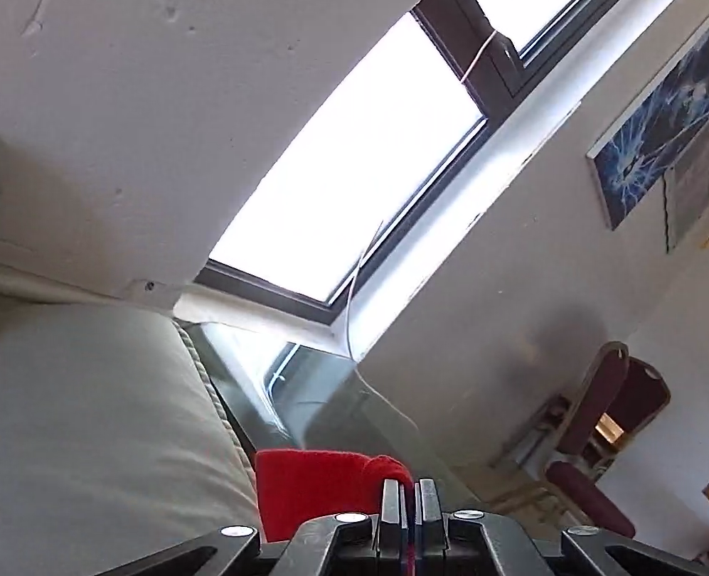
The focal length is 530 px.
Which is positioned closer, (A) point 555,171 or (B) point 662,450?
(A) point 555,171

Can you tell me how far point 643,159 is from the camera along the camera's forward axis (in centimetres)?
145.0

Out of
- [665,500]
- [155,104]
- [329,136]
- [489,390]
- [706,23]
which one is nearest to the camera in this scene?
[155,104]

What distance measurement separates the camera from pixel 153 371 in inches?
20.11

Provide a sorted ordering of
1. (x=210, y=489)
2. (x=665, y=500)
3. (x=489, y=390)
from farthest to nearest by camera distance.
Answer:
(x=665, y=500)
(x=489, y=390)
(x=210, y=489)

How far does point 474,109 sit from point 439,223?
271 mm

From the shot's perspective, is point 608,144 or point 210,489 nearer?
point 210,489

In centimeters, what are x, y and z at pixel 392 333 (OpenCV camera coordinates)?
(8.7, 10.4, 121.8)

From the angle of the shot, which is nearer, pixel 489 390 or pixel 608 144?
pixel 608 144

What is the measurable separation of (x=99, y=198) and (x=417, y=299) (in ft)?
2.522

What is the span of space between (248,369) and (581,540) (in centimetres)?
77.8

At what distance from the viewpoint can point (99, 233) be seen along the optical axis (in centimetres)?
61.7

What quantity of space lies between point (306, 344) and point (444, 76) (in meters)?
0.608

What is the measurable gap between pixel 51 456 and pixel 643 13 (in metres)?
1.425

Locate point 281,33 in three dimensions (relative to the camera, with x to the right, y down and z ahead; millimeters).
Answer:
(-98, -321, 606)

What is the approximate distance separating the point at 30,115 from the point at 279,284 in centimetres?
66.6

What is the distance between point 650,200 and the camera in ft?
5.636

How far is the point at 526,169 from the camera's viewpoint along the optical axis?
1134mm

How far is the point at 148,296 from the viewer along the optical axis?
72.9cm

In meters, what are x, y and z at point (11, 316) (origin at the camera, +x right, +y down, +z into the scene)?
(-0.360, 0.015, 0.467)

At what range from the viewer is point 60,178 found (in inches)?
21.27

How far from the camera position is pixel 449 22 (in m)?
0.860

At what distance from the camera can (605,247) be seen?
5.728 ft
